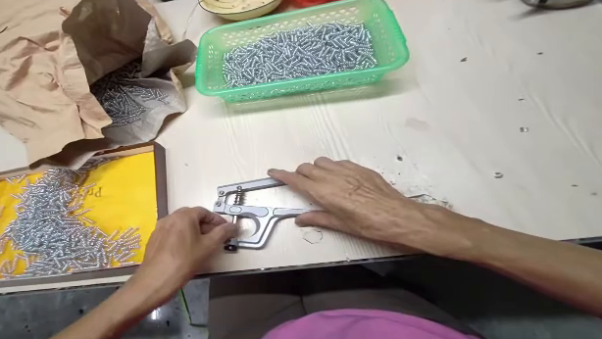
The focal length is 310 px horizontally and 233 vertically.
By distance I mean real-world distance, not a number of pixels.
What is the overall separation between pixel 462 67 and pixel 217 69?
338 millimetres

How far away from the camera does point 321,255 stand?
1.209ft

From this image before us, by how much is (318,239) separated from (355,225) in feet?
0.27

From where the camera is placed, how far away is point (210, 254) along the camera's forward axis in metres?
0.30

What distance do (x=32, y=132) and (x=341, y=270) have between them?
0.61 m

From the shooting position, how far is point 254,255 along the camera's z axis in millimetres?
372

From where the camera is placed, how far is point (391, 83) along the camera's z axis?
443mm

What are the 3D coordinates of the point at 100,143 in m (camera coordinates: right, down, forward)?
(-0.315, -0.050, 0.433)

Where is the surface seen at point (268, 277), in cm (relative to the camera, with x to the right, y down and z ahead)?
(-5.6, 22.6, 53.2)

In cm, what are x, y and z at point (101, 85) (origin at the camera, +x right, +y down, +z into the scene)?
(-35.8, -20.0, 47.7)

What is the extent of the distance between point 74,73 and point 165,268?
0.32 meters

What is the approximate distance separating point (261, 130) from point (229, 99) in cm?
8.0

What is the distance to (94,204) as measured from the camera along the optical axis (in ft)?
1.32

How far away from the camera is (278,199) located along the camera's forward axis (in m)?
0.39

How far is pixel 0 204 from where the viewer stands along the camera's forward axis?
0.42 meters

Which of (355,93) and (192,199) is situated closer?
(192,199)

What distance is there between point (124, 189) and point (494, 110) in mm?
494

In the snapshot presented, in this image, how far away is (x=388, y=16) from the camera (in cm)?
41.4

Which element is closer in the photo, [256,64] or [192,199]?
[192,199]

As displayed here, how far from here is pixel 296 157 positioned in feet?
1.35
